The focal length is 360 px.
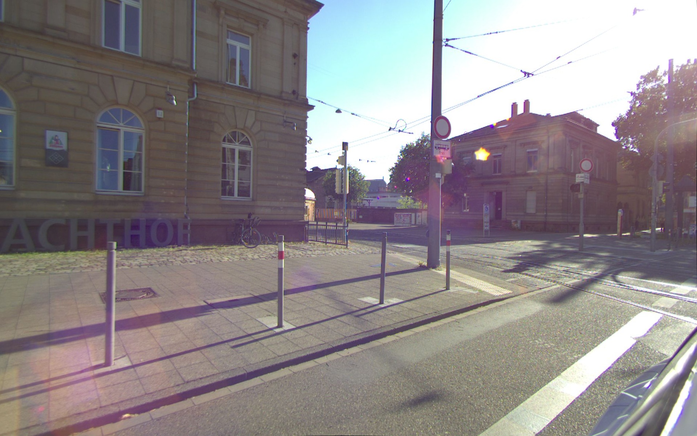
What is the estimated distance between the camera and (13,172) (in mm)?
10047

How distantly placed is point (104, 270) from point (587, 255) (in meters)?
15.3

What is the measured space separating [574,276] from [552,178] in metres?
28.7

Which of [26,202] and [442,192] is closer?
[26,202]

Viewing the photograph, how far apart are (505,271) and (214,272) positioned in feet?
23.0

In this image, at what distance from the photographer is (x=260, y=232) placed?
14.8 meters

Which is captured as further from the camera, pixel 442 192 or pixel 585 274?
pixel 442 192

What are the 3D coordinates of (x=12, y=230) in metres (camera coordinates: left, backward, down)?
(8.72, -9.48, 0.41)

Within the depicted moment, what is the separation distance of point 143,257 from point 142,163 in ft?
13.1

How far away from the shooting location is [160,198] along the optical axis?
1211cm

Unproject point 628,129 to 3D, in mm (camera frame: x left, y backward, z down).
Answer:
(-31409, -39762, -8914)

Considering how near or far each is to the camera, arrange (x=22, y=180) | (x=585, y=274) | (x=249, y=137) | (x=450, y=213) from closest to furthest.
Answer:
(x=585, y=274), (x=22, y=180), (x=249, y=137), (x=450, y=213)

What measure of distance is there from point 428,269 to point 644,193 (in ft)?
182

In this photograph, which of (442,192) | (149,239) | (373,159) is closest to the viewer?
(149,239)

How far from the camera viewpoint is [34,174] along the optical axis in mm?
10118

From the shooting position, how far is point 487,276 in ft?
27.1

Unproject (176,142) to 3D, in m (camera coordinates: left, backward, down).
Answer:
(5.76, -12.43, -2.35)

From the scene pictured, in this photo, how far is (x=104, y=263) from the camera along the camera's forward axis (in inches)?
334

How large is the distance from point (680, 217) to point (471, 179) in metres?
17.0

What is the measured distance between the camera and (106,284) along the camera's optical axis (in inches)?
253

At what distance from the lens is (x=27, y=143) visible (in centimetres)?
1002

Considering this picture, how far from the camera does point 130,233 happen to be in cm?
1113

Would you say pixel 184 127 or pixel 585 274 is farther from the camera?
pixel 184 127
